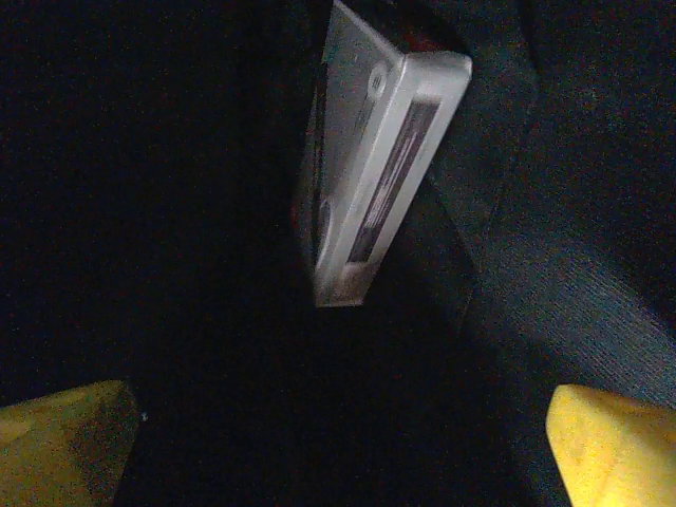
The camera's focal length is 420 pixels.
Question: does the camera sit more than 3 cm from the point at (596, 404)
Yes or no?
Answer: Yes.

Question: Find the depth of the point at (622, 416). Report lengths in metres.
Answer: 0.074 m.

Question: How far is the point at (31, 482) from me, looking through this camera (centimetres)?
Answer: 6.5 cm.

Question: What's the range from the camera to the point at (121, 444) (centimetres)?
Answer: 9.0 cm.

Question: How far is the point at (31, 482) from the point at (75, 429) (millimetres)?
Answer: 11 mm.

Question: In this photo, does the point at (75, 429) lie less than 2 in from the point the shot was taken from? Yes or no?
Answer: No.

